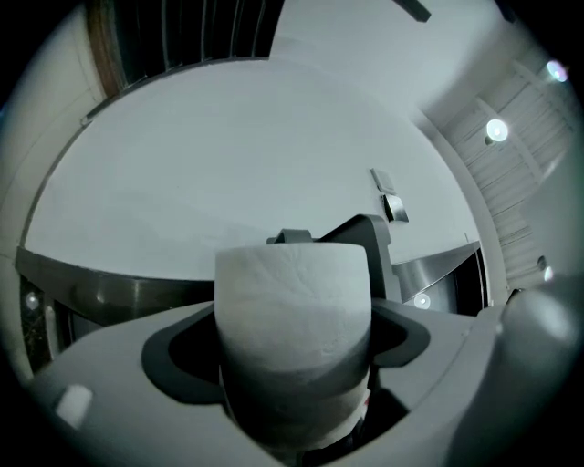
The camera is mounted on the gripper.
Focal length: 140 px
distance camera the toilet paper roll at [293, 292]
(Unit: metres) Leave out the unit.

0.061

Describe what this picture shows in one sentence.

A fisheye view shows a white roll, which looks like toilet paper, between the dark jaws of a gripper, with a large pale surface behind it and lights at the right.

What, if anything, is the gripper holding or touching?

A white roll, likely toilet paper

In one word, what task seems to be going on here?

Grasping

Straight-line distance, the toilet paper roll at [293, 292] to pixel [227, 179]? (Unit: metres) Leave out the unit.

0.245

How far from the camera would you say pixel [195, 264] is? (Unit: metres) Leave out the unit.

0.178

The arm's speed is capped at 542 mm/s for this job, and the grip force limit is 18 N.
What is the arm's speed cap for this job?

542 mm/s

